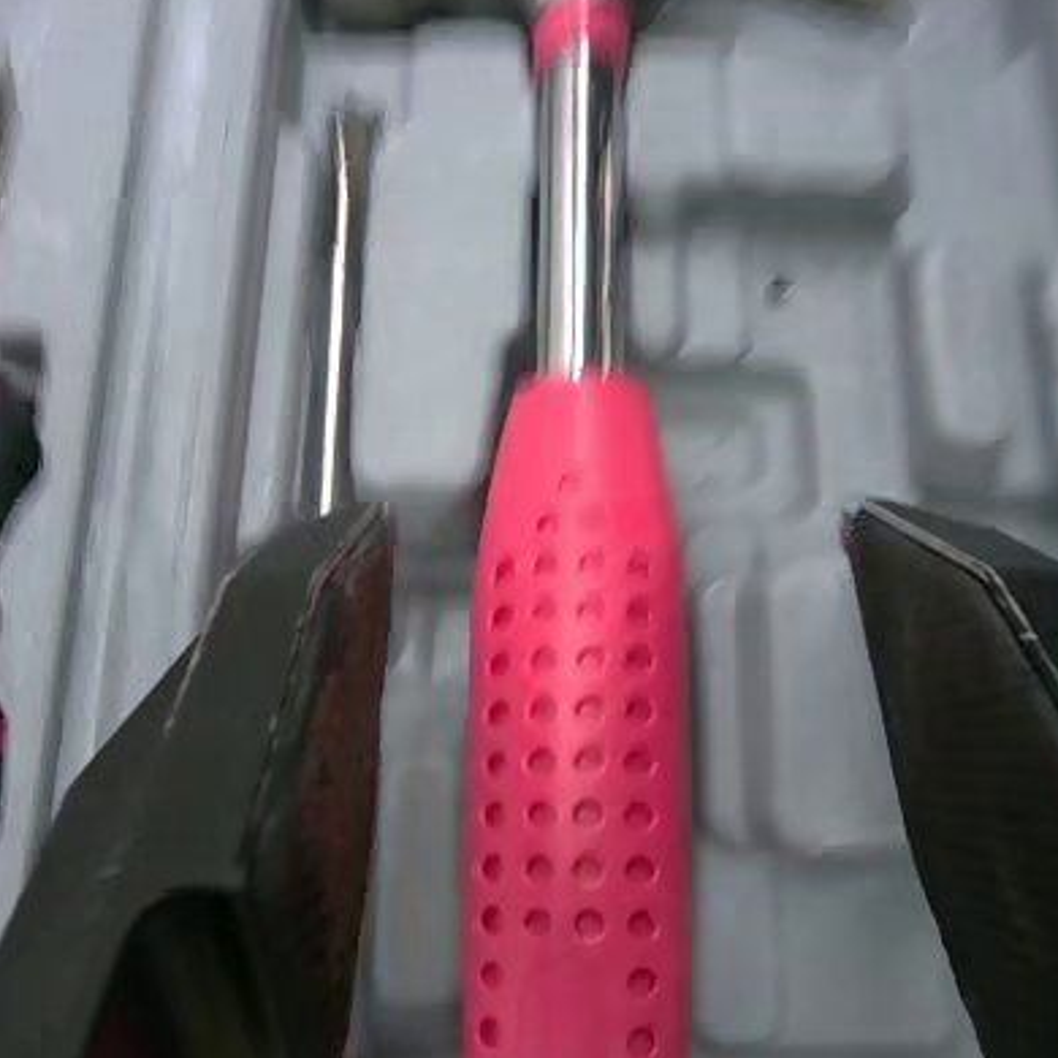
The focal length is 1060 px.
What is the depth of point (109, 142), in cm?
12.4
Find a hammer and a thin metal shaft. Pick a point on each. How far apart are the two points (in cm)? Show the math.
Hammer: at (576, 969), depth ≈ 9.9 cm
Thin metal shaft: at (581, 299), depth ≈ 12.2 cm
Difference in the image plane ≈ 6.7 cm
Depth difference = 12.2 − 9.9 = 2.3 cm
Total distance = √(difference in the image plane² + depth difference²) = √(6.7² + 2.3²) = 7.1 cm
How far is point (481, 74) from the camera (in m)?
0.134
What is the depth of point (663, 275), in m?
0.138
